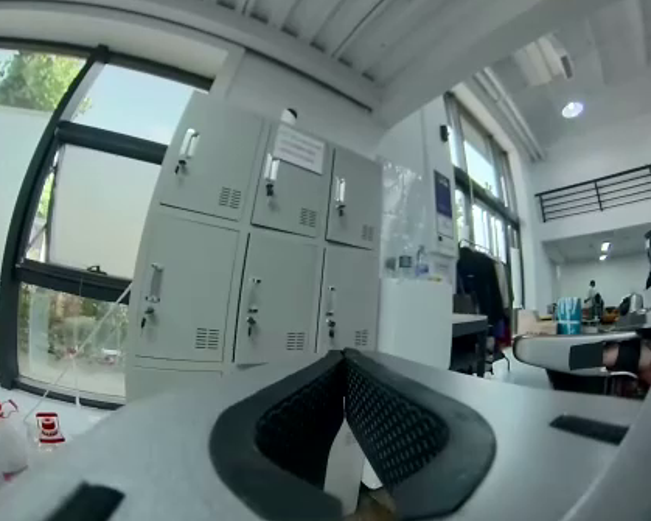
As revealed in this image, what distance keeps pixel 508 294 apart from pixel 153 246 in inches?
119.92

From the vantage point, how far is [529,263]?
12.879 feet

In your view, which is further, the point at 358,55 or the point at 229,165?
the point at 358,55

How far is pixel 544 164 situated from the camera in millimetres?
4188

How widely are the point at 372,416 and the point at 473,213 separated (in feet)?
12.32

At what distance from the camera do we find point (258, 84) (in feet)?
4.06

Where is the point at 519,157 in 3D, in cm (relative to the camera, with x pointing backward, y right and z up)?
(-418.5, 454.4, 229.7)

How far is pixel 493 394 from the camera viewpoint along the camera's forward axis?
6.7 centimetres

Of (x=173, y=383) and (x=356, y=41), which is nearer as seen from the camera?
(x=173, y=383)

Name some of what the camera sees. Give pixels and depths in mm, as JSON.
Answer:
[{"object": "lockers", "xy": [258, 258], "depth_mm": 762}]

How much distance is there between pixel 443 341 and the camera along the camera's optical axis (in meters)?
1.16

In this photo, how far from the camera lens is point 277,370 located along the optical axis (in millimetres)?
94

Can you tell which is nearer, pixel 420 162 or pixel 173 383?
pixel 173 383

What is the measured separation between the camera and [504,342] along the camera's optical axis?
7.393 ft

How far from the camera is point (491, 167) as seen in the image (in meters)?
3.79

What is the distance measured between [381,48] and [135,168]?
1868 mm

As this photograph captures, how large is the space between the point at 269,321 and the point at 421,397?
74.5 cm

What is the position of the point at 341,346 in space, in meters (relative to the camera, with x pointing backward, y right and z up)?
(-0.901, 0.059, -0.336)
